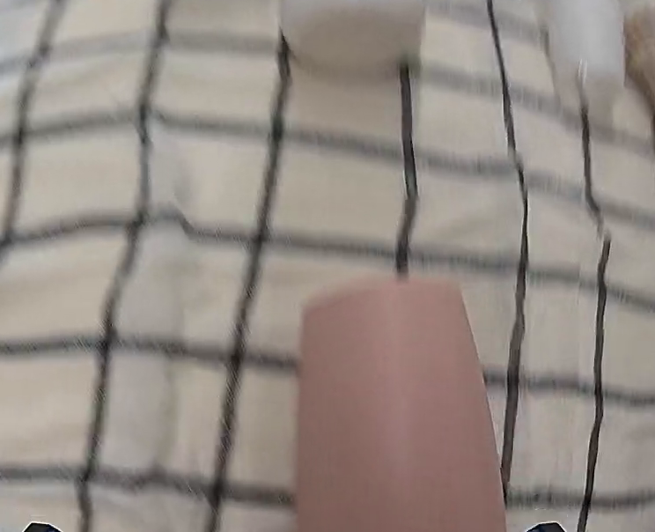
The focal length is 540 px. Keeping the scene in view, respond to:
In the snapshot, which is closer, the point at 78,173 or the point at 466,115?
the point at 78,173

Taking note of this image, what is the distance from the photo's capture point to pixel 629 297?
0.255m

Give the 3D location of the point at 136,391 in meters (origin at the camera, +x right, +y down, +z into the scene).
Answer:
(-0.074, 0.047, 0.196)

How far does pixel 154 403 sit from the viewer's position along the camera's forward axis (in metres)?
0.196

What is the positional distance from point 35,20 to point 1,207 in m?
0.111

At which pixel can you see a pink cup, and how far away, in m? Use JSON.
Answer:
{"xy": [393, 456], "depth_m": 0.153}

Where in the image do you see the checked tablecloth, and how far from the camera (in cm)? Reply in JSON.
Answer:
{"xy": [141, 271], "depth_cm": 20.9}

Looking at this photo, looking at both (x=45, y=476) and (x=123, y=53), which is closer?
(x=45, y=476)

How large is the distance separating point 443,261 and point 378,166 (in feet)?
0.171

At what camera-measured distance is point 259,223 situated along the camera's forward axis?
0.226 metres

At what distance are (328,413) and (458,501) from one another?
4.9 centimetres

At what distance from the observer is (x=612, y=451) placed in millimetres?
228

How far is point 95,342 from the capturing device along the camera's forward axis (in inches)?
7.85

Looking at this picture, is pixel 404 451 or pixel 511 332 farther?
pixel 511 332

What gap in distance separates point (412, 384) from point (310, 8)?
0.157 metres

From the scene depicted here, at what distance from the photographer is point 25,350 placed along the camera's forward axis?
19.3cm

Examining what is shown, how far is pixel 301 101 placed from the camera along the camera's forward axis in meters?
0.248

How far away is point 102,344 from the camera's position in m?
0.200

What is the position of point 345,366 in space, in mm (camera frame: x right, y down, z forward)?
(6, 32, 168)
